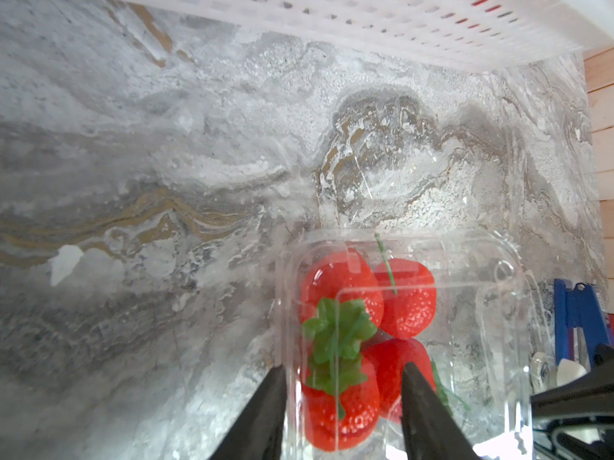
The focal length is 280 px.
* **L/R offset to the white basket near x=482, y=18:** 6.3 centimetres to the right
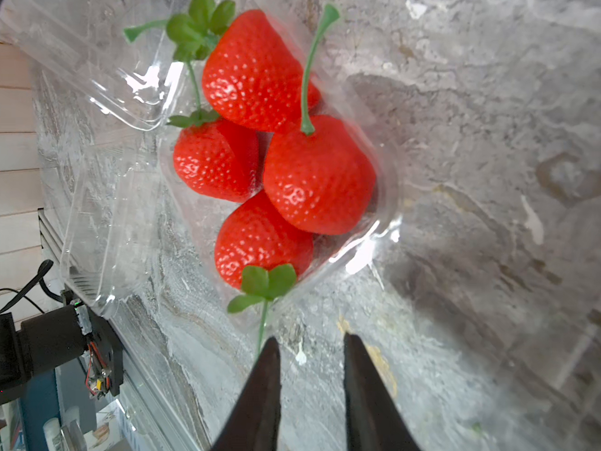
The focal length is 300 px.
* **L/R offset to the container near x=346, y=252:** 1.2 centimetres to the right
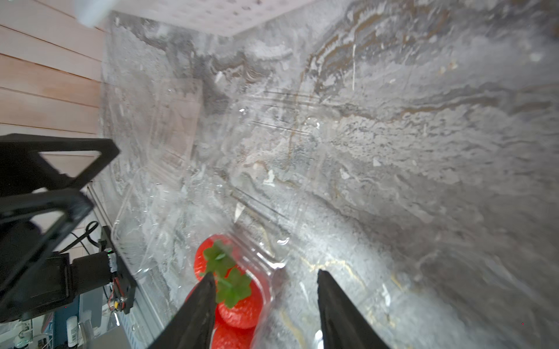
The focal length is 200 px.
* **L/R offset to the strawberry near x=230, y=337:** 3.0 centimetres to the left
